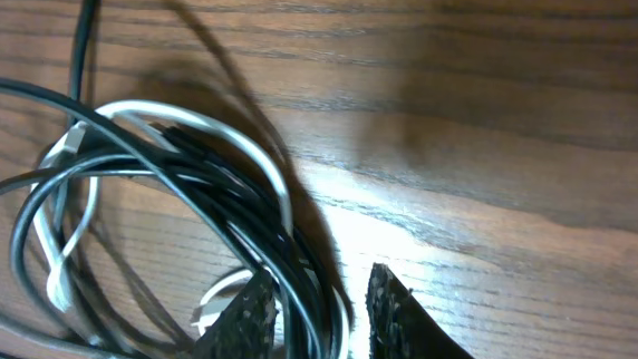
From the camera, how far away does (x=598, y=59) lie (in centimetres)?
10.3

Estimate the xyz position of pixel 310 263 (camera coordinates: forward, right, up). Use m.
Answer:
(0.141, -0.003, -0.033)

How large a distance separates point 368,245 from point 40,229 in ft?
0.515

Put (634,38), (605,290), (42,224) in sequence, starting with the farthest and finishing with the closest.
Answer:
(42,224) > (605,290) > (634,38)

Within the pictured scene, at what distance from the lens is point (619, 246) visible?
0.115 metres

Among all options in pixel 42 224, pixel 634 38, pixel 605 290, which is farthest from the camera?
pixel 42 224

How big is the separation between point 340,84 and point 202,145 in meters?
0.059

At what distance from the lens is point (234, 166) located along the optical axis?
0.459 feet

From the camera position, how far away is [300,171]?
0.450 ft

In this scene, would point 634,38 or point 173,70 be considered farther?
point 173,70

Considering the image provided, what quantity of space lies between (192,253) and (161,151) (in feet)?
0.178

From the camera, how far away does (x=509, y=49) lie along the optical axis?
0.108 m

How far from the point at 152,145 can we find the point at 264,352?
0.290ft

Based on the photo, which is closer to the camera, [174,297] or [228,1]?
[228,1]

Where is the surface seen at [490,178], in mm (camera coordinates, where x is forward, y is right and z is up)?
(120, 56, 0)

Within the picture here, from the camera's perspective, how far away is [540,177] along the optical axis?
11.6cm

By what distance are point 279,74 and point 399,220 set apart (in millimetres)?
68

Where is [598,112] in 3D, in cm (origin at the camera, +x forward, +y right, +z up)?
(10.6, 8.2, 2.0)

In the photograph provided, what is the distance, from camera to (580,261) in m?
0.119

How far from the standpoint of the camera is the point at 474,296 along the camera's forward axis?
0.133 metres

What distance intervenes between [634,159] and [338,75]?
9.3cm

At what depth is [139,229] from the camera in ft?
0.550
